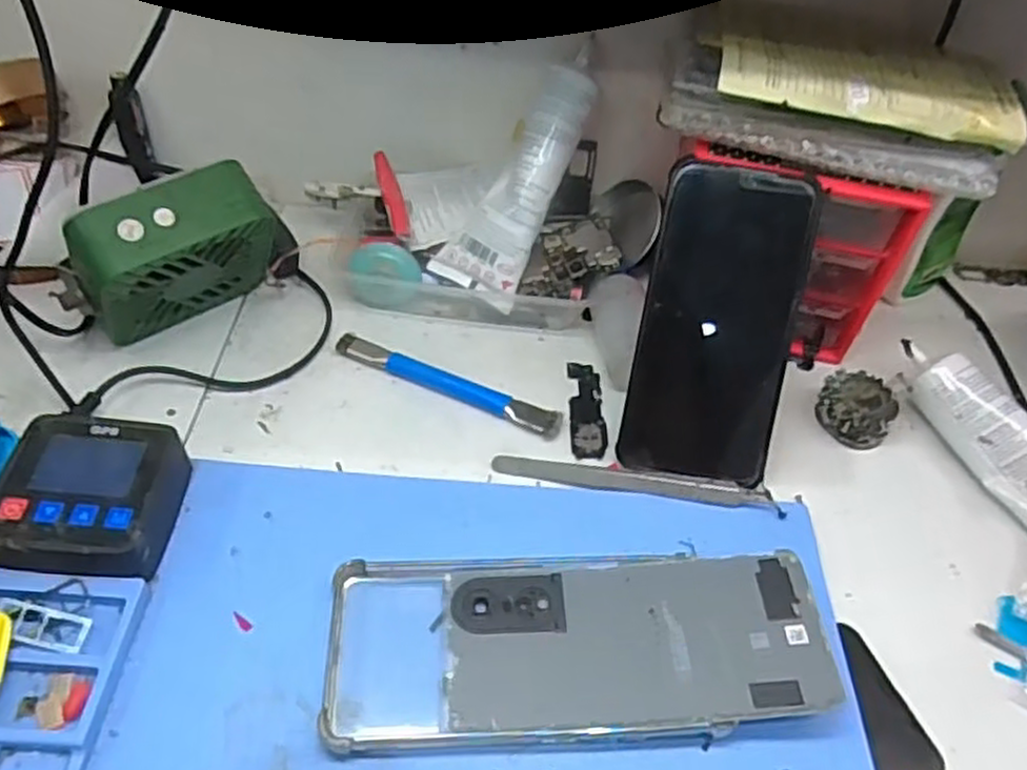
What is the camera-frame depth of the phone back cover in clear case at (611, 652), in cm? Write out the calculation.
Opposite edges: (326, 658), (832, 645)
Physical size parallel to the image plane ≈ 21.9 cm
Size in the image = √((832 - 326)² + (658 - 645)²) = 506 px
Focal length ≈ 790 px
Distance from the camera = focal length · physical size / size in the image = 790 · 21.9 / 506 = 34.2 cm
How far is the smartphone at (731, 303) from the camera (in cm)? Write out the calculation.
Opposite edges: (751, 170), (690, 477)
Physical size parallel to the image plane ≈ 16.4 cm
Size in the image = √((751 - 690)² + (477 - 170)²) = 313 px
Distance from the camera = focal length · physical size / size in the image = 790 · 16.4 / 313 = 41.4 cm
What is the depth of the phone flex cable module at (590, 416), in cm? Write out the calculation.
Opposite edges: (585, 364), (590, 459)
Physical size parallel to the image plane ≈ 5.5 cm
Size in the image = √((590 - 585)² + (459 - 364)²) = 95 px
Distance from the camera = focal length · physical size / size in the image = 790 · 5.5 / 95 = 45.7 cm
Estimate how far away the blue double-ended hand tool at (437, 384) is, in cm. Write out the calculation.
Opposite edges: (339, 339), (559, 428)
Physical size parallel to the image plane ≈ 13.7 cm
Size in the image = √((559 - 339)² + (428 - 339)²) = 237 px
Distance from the camera = focal length · physical size / size in the image = 790 · 13.7 / 237 = 45.7 cm
